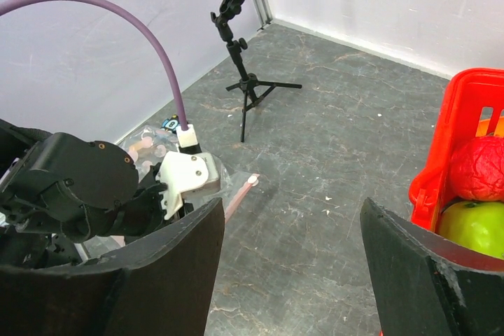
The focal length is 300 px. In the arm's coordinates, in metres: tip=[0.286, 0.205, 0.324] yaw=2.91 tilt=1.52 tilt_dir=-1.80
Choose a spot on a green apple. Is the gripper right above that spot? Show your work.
Green apple: at (477, 223)
Going straight down, the gripper lands at: (344, 320)
Offset right in the image ≈ 0.137 m
Offset up in the image ≈ 0.044 m
Image right, in the arm's axes = (cos(yaw), sin(yaw)) = (cos(2.91), sin(2.91)) = (-0.973, 0.230)
Image up, in the arm's axes = (-sin(yaw), cos(yaw)) = (-0.230, -0.973)
Move = offset right × image right + offset up × image up = 0.137 × (-0.973, 0.230) + 0.044 × (-0.230, -0.973) = (-0.143, -0.011) m
Target = tip + move = (0.286, 0.205) + (-0.143, -0.011) = (0.143, 0.194) m
Distance to move = √((-0.143)² + (-0.011)²) = 0.143 m
Lined up (within 0.02 m)? 0.143 ≥ 0.02, so no
